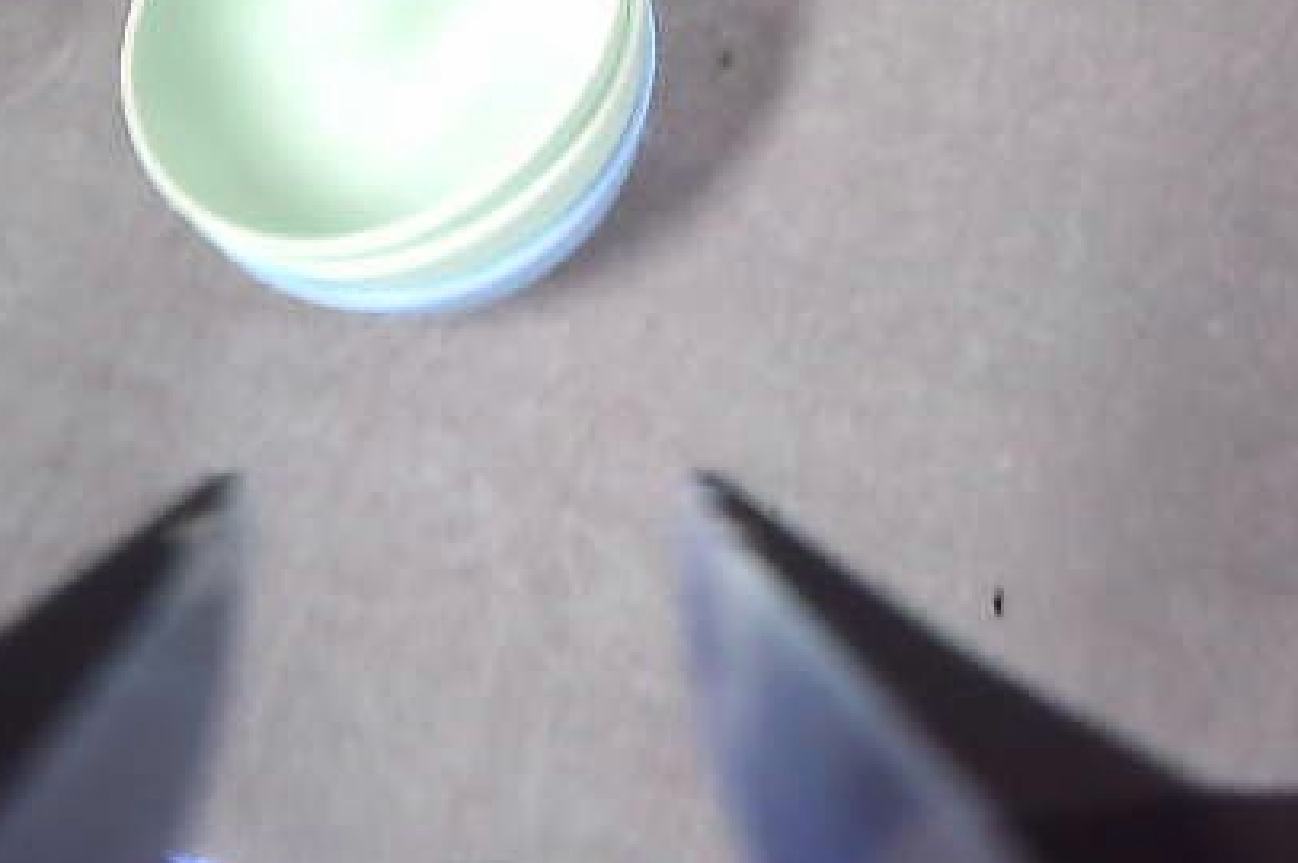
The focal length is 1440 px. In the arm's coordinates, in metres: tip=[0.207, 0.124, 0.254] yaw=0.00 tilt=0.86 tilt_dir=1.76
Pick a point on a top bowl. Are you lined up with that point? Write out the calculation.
Top bowl: at (366, 43)
Where the gripper would land if lowered straight down: (675, 796)
Offset right in the image ≈ -0.076 m
Offset up in the image ≈ 0.205 m
Image right, in the arm's axes = (cos(yaw), sin(yaw)) = (cos(0.00), sin(0.00)) = (1.000, 0.000)
Image up, in the arm's axes = (-sin(yaw), cos(yaw)) = (0.000, 1.000)
Move = offset right × image right + offset up × image up = -0.076 × (1.000, 0.000) + 0.205 × (0.000, 1.000) = (-0.076, 0.205) m
Goal = tip + move = (0.207, 0.124) + (-0.076, 0.205) = (0.131, 0.329) m
Length of the move = √((-0.076)² + 0.205²) = 0.219 m
Lined up (within 0.02 m)? 0.219 ≥ 0.02, so no
